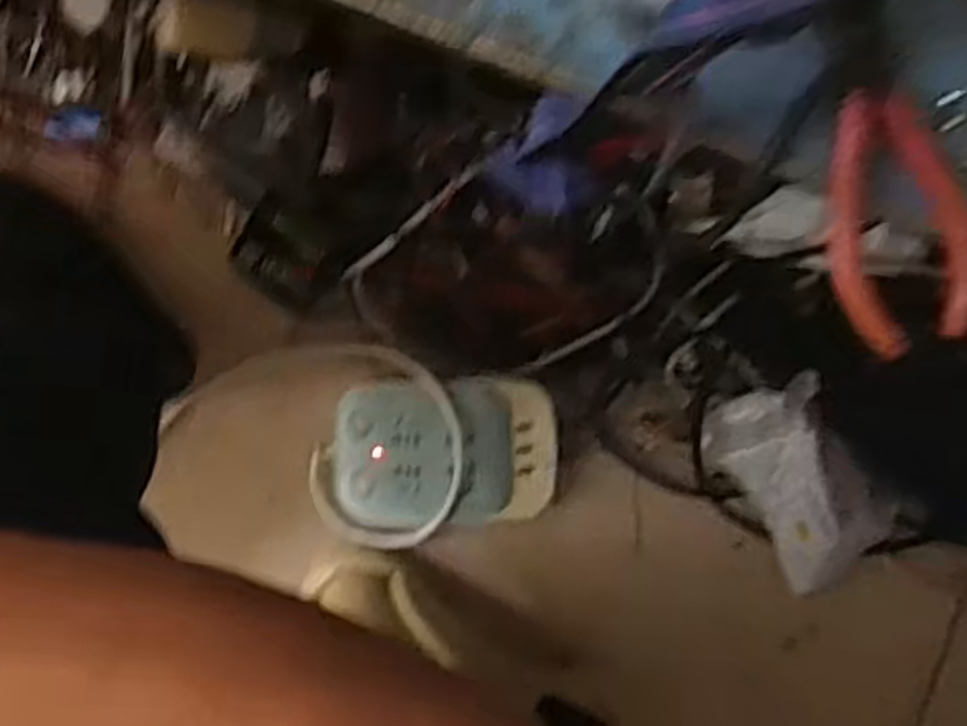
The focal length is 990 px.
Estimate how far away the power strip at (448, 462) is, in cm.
80.1
